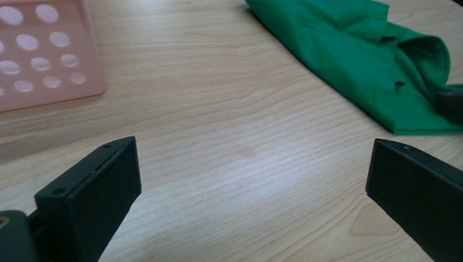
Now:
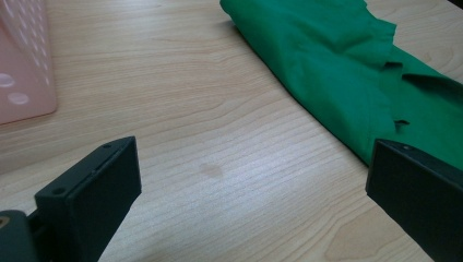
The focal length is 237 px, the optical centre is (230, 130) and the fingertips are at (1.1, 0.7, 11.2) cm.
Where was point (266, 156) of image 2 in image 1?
[295, 141]
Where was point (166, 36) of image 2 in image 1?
[198, 30]
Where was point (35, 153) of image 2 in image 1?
[88, 128]
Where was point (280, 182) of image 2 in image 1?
[307, 165]
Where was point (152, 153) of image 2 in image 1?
[191, 134]
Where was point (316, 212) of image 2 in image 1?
[341, 193]
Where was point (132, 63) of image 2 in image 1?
[168, 54]
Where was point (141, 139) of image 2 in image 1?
[180, 121]
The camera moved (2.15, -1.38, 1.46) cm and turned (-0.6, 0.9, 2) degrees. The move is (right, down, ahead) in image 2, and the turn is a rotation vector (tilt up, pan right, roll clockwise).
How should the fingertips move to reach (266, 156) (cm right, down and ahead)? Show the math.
Same point in image 1: (295, 141)
Lens distortion: small
Without the rotation = (295, 141) rotated by (0.6, -0.9, -2) degrees = (291, 136)
Disparity in x = 291 − 266 = 25 px
Pixels from centre = 291 − 230 = 61 px
Depth = (focal length × move right − pixels from centre × move ahead) / disparity = (237 × 2.15 − 61 × 1.46) / 25 = (509.55 − 89.06) / 25 = 420.49 / 25 = 16.8 cm
Right of the camera = (x − centre x) × depth / focal length = (266 − 230) × 16.8 / 237 = 2.6 cm
Down from the camera = (y − centre y) × depth / focal length = (156 − 130) × 16.8 / 237 = 1.8 cm
Offset = (right, down, depth) − fingertips = (2.6, 1.8, 16.8) − (1.1, 0.7, 11.2) = (1.5, 1.1, 5.6) cm
Between the fingers? no
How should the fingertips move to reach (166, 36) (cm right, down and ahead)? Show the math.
Same point in image 1: (198, 30)
Lens distortion: small
Without the rotation = (198, 30) rotated by (0.6, -0.9, -2) degrees = (191, 28)
Disparity in x = 191 − 166 = 25 px
Pixels from centre = 191 − 230 = -39 px
Depth = (focal length × move right − pixels from centre × move ahead) / disparity = (237 × 2.15 − (-39) × 1.46) / 25 = (509.55 − (-56.94)) / 25 = 566.49 / 25 = 22.7 cm
Right of the camera = (x − centre x) × depth / focal length = (166 − 230) × 22.7 / 237 = -6.1 cm
Down from the camera = (y − centre y) × depth / focal length = (36 − 130) × 22.7 / 237 = -9.0 cm
Offset = (right, down, depth) − fingertips = (-6.1, -9.0, 22.7) − (1.1, 0.7, 11.2) = (-7.2, -9.7, 11.5) cm
Between the fingers? no
